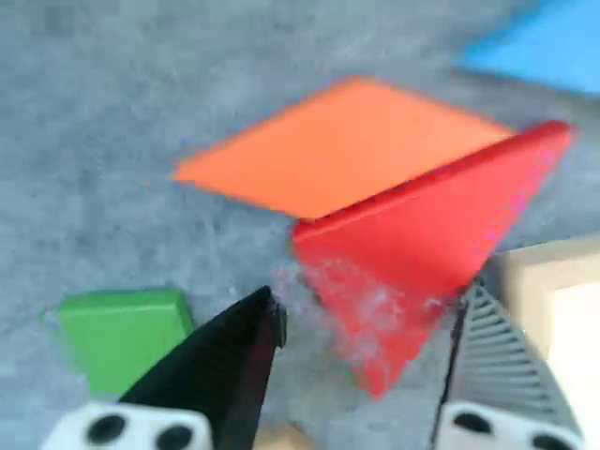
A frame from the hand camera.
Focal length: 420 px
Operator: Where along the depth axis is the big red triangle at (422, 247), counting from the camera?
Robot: 10.6 cm from the camera.
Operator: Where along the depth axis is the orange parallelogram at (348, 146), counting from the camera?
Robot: 8.8 cm from the camera.
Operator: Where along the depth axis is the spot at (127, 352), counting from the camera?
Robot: 11.7 cm from the camera.
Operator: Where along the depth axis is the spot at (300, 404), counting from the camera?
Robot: 14.4 cm from the camera.
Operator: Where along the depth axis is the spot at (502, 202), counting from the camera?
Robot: 9.9 cm from the camera.
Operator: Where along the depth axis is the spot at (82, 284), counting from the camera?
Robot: 11.7 cm from the camera.
